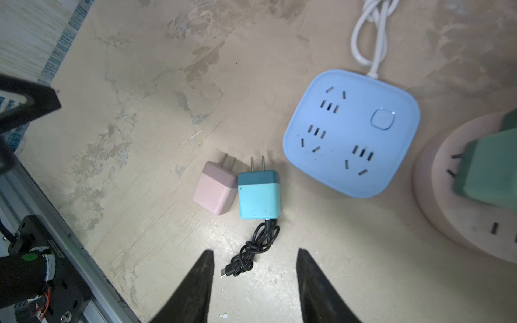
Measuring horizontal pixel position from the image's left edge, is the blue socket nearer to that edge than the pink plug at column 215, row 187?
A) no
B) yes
A
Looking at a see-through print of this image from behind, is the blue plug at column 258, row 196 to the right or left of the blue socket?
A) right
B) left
A
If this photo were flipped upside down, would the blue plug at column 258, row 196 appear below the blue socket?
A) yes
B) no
B
